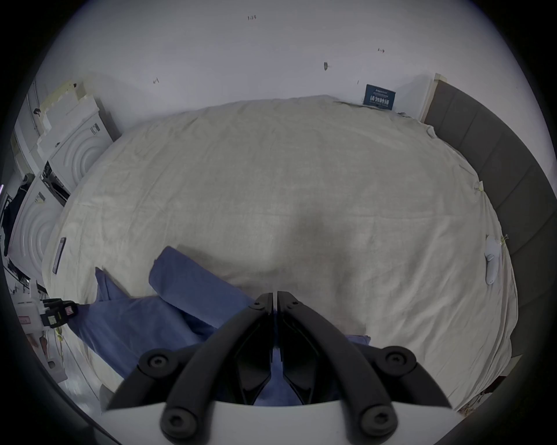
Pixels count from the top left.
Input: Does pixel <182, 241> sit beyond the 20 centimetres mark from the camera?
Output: yes
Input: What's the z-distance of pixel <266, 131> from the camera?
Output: 43.0 centimetres
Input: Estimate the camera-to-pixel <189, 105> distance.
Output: 73.8 centimetres
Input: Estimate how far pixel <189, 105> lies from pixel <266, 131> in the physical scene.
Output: 74.0 centimetres
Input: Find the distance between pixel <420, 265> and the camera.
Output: 20.3 centimetres
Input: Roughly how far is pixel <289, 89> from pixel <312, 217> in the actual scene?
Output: 78.5 centimetres
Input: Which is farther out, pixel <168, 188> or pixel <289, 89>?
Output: pixel <289, 89>
